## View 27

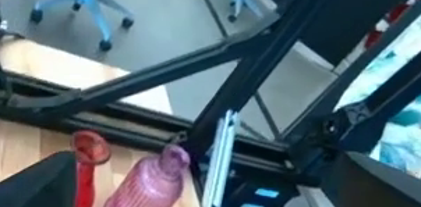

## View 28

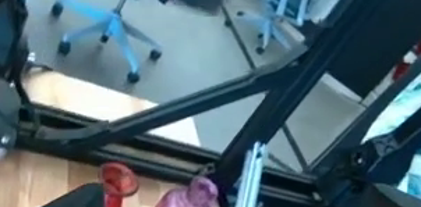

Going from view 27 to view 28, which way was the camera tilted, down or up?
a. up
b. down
a. up
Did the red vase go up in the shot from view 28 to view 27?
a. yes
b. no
a. yes
